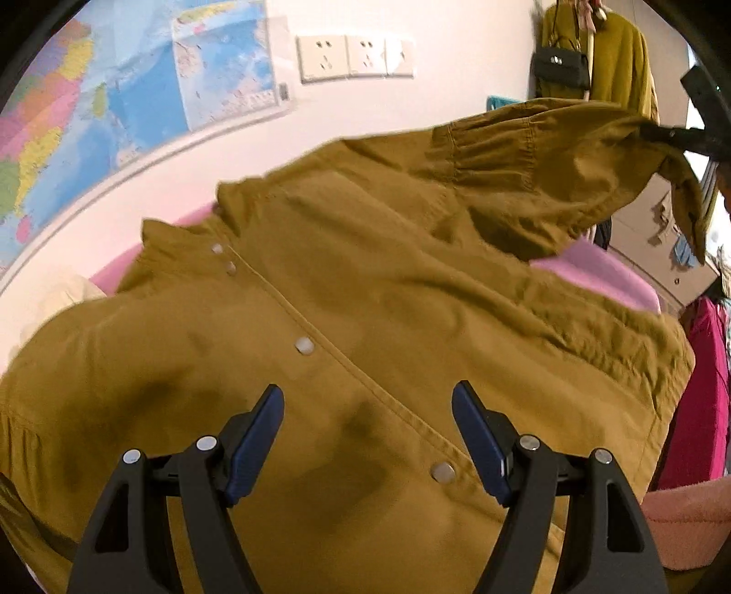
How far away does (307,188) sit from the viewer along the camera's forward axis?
24.4 centimetres

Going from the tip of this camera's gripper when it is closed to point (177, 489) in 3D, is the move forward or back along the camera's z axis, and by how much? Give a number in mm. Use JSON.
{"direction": "back", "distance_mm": 75}

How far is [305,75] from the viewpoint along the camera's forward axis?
280mm

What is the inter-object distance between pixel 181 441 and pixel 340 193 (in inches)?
9.17

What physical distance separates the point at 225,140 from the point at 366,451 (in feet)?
1.226

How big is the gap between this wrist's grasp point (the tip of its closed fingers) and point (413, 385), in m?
0.039

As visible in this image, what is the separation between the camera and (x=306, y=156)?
0.909 feet

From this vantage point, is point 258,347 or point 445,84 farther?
point 445,84

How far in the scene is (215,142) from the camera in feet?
0.882

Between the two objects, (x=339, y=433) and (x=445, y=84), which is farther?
(x=445, y=84)

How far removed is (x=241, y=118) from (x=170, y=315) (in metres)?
0.266

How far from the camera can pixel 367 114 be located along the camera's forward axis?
38.6 centimetres

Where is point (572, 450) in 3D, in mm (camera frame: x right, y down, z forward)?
(116, 77, 111)

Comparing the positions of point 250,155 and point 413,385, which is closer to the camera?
point 413,385

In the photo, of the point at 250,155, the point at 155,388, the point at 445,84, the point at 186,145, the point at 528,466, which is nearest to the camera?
the point at 528,466

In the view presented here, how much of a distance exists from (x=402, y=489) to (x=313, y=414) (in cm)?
6.5

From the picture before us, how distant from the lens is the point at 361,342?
177 mm

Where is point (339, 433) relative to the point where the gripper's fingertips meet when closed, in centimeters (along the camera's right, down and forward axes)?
(-1.4, 3.1, 1.2)

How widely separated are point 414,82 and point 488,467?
585 millimetres

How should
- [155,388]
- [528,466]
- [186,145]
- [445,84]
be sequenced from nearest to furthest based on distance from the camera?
1. [528,466]
2. [155,388]
3. [186,145]
4. [445,84]

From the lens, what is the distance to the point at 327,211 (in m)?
0.226

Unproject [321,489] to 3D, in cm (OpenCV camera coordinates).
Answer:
(-2.3, 9.1, 12.2)

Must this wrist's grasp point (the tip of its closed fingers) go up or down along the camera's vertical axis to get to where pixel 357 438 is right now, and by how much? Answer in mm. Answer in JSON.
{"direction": "down", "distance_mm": 33}

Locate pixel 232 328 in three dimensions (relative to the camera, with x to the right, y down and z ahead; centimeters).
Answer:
(-9.7, 1.1, 18.7)

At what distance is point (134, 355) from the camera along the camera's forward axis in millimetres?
156

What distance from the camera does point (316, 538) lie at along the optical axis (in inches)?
4.12

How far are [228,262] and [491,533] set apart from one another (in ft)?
0.925
